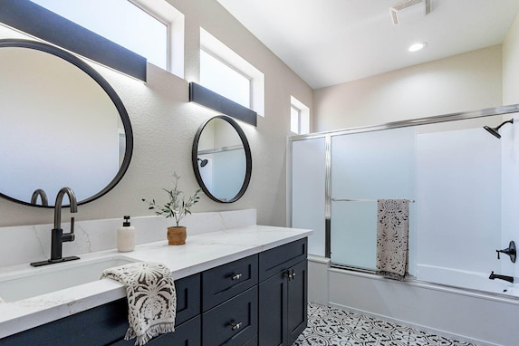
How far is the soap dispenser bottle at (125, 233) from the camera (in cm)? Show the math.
Edge pixels: (126, 215), (126, 252)
True size ≈ 18.7 cm
Apparent size = 252 - 215 = 37 px
Focal length ≈ 260 px
Depth = focal length · true size / apparent size = 260 · 18.7 / 37 = 131.4 cm
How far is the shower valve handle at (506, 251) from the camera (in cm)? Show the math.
Edge pixels: (512, 240), (512, 262)
True size ≈ 18.4 cm
Apparent size = 262 - 240 = 22 px
Depth = focal length · true size / apparent size = 260 · 18.4 / 22 = 217.5 cm
